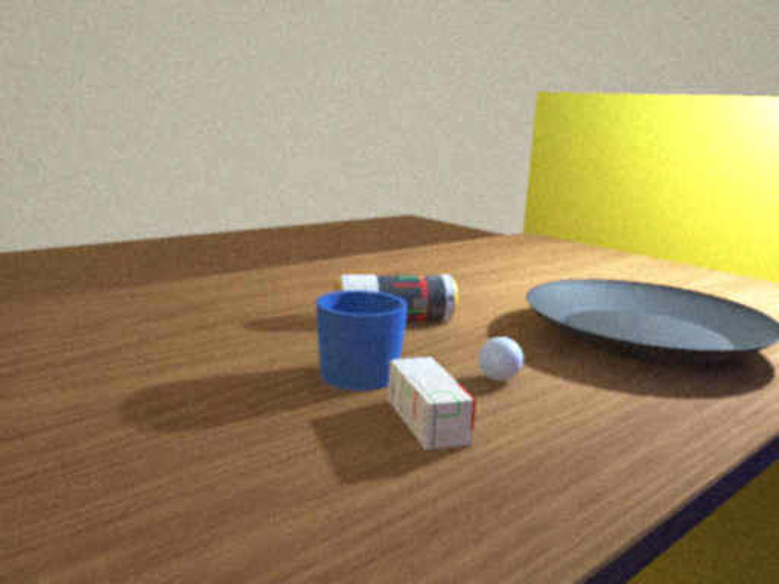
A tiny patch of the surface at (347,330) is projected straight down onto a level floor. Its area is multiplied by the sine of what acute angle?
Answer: 3 degrees.
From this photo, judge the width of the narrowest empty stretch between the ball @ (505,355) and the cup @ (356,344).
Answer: 7 centimetres.
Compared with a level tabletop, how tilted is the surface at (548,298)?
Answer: 35 degrees.
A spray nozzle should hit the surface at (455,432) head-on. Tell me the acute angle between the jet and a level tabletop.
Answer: 0 degrees.
